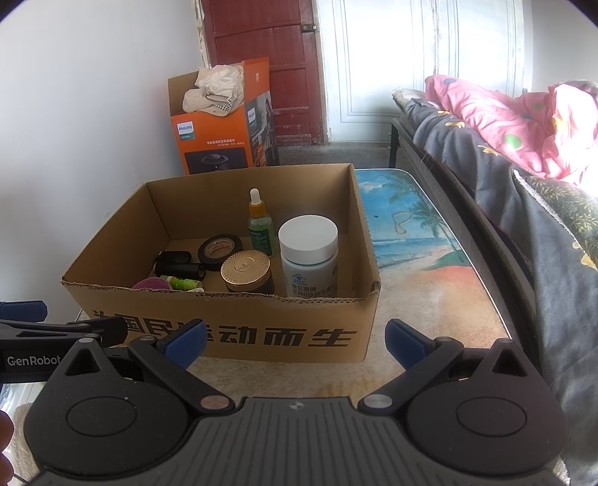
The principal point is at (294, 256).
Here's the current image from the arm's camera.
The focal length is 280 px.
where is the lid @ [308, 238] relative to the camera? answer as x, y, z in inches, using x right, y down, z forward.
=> [0.4, -0.5, 8.8]
